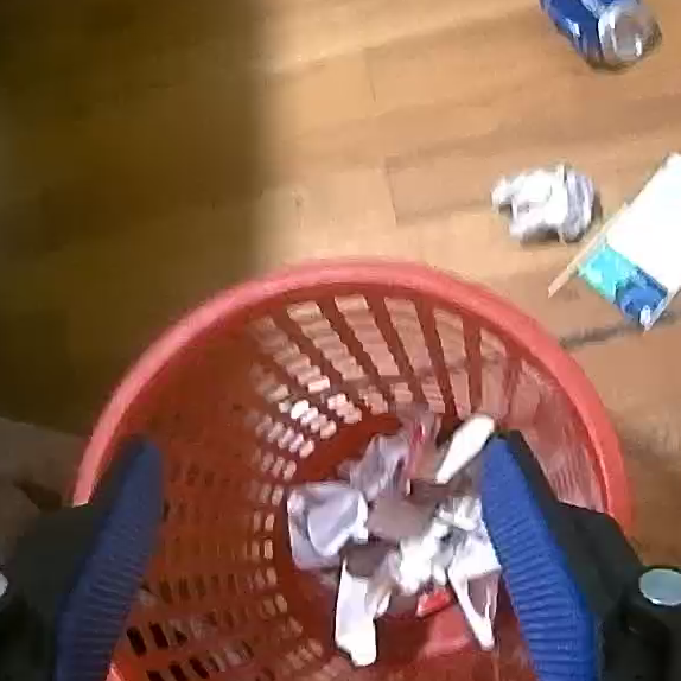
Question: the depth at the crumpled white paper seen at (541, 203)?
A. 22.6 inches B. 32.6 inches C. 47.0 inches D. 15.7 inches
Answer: A. 22.6 inches

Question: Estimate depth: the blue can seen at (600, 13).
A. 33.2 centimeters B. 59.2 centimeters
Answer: B. 59.2 centimeters

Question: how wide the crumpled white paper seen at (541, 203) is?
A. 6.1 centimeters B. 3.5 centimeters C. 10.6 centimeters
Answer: A. 6.1 centimeters

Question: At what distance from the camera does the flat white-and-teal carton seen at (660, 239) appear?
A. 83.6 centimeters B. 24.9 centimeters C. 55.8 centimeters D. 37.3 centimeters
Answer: C. 55.8 centimeters

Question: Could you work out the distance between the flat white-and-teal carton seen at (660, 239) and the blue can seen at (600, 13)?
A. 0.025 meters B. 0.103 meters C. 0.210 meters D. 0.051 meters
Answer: C. 0.210 meters

